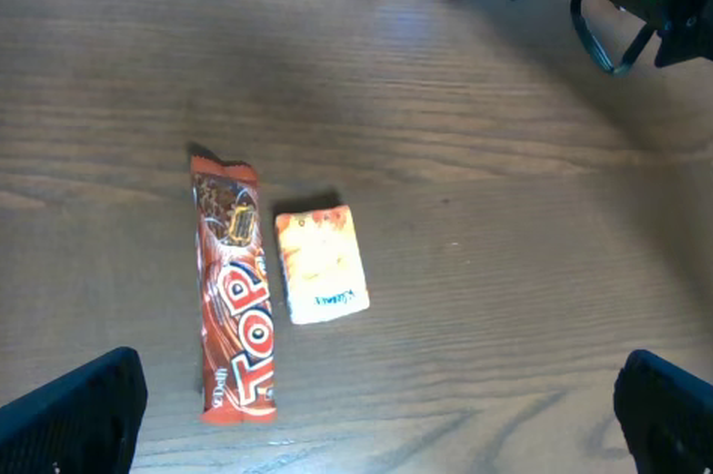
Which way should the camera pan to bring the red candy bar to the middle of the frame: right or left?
left

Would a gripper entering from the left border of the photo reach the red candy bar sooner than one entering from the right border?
yes

